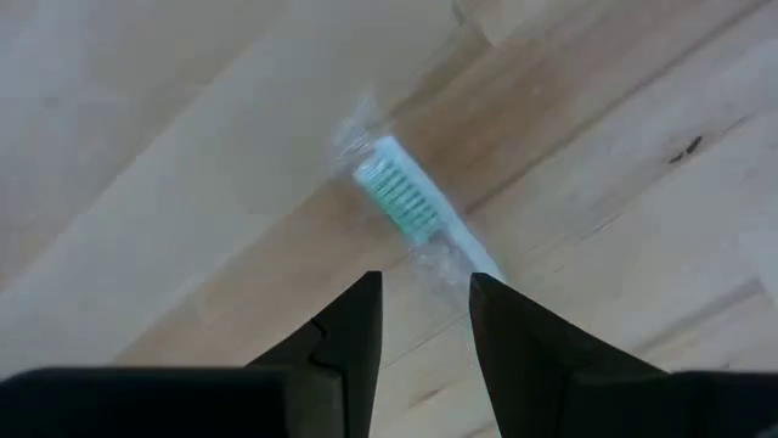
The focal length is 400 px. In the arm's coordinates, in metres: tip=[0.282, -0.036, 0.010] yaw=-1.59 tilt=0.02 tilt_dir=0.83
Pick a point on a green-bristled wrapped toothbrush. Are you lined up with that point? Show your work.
Green-bristled wrapped toothbrush: at (407, 207)
Where the gripper would land: (422, 256)
Error right in the picture ~ -0.005 m
Error up in the picture ~ 0.017 m
Picture right, in the arm's axes = (cos(yaw), sin(yaw)) = (cos(-1.59), sin(-1.59)) = (-0.019, -1.000)
Picture up, in the arm's axes = (-sin(yaw), cos(yaw)) = (1.000, -0.019)
Move = error right * picture right + error up * picture up = -0.005 * (-0.019, -1.000) + 0.017 * (1.000, -0.019) = (0.017, 0.005) m
Target = tip + move = (0.282, -0.036) + (0.017, 0.005) = (0.299, -0.031) m
Length of the move = sqrt(0.017**2 + 0.005**2) = 0.018 m
Lined up (within 0.02 m)? 0.018 < 0.02, so yes
